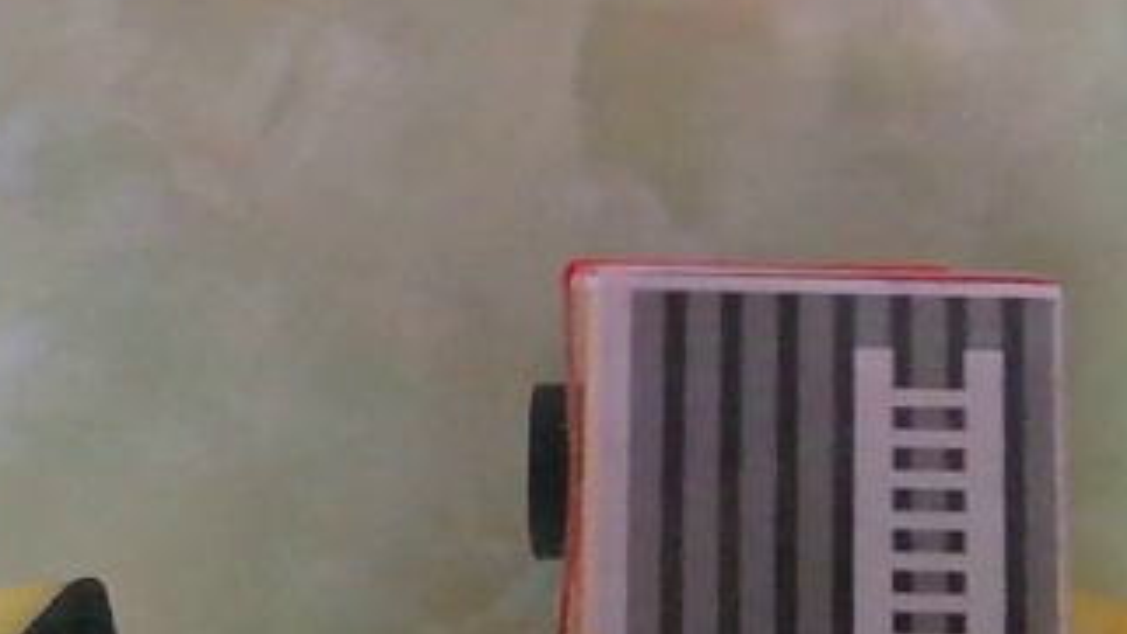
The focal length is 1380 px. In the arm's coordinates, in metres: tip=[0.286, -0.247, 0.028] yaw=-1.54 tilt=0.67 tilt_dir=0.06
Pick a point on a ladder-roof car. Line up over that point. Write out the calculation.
Ladder-roof car: at (810, 544)
Going straight down, the gripper lands at: (530, 569)
Error right in the picture ≈ 0.015 m
Error up in the picture ≈ 0.006 m
Picture right, in the arm's axes = (cos(yaw), sin(yaw)) = (cos(-1.54), sin(-1.54)) = (0.031, -1.000)
Picture up, in the arm's axes = (-sin(yaw), cos(yaw)) = (1.000, 0.031)
Move = error right × picture right + error up × picture up = 0.015 × (0.031, -1.000) + 0.006 × (1.000, 0.031) = (0.006, -0.015) m
Goal = tip + move = (0.286, -0.247) + (0.006, -0.015) = (0.292, -0.262) m
Length of the move = √(0.006² + (-0.015)²) = 0.016 m
Lined up already (within 0.02 m)? 0.016 < 0.02, so yes
